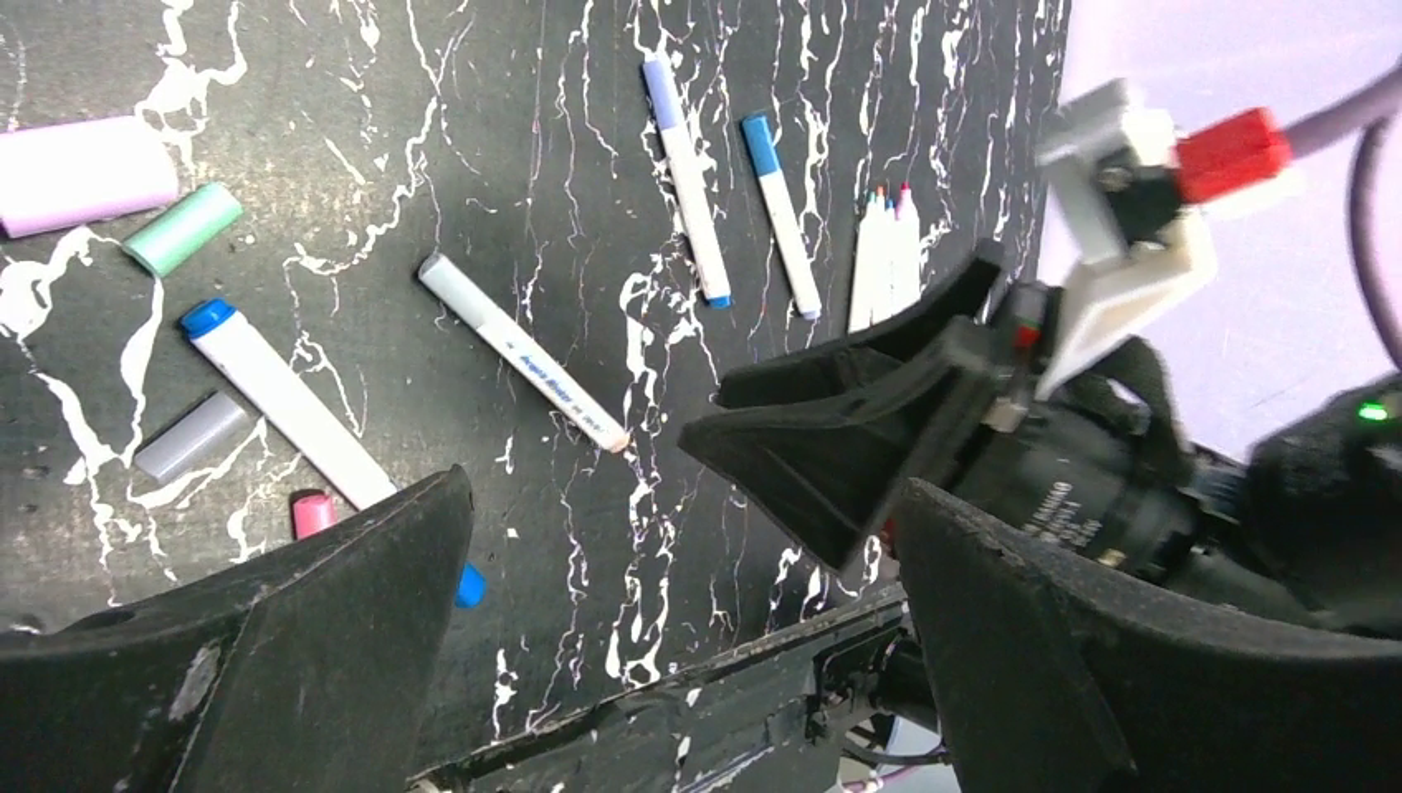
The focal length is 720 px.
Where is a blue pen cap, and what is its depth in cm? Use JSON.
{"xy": [756, 124], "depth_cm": 37.4}
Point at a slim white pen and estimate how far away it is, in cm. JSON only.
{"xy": [450, 284], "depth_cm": 26.7}
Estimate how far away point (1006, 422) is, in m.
0.188
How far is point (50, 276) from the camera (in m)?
0.191
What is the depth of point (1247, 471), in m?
0.190
